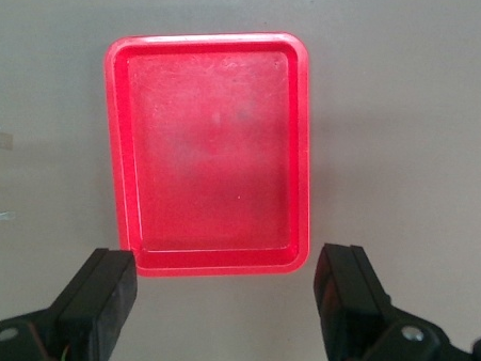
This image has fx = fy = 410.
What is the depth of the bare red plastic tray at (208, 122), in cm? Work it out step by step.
Actual size ~ 32.9 cm
Edge pixels: (205, 36), (211, 274)
Size in the image = sqrt((211 - 205)**2 + (274 - 36)**2) = 238 px
Distance = focal length * actual size / size in the image = 410 * 32.9 / 238 = 56.7 cm
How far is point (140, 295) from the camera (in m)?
0.621
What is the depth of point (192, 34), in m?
0.555
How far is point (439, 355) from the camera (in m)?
0.141
